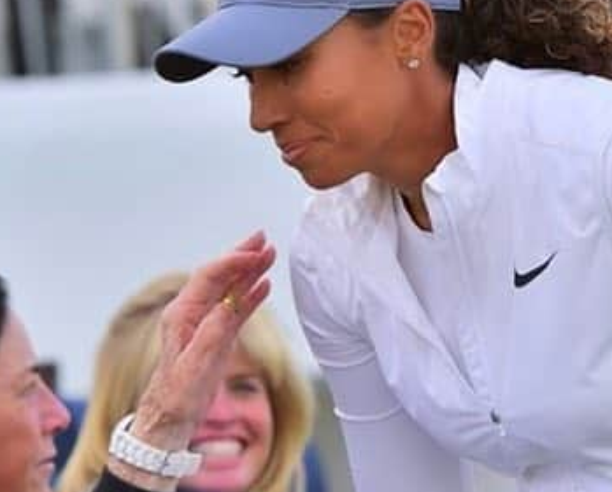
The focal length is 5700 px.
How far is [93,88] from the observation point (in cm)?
1199

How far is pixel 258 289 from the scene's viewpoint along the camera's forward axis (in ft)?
16.9

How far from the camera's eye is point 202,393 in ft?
16.2

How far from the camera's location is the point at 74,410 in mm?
9326

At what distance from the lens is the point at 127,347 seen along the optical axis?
25.2 ft

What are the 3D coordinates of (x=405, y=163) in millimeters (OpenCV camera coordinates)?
(91, -75, 5193)

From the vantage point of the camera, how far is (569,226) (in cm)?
494

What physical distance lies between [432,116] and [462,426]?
0.99 feet

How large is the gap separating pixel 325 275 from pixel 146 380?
83.3 inches

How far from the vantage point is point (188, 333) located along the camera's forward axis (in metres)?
5.12

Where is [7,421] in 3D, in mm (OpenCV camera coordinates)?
(-320, 188, 6117)

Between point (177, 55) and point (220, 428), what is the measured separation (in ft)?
9.31

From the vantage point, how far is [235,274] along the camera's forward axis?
511cm

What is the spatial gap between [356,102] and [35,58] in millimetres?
7633

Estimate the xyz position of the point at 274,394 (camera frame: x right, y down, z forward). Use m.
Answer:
(-0.04, 0.21, 7.98)

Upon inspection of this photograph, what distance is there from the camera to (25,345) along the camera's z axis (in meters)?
6.22
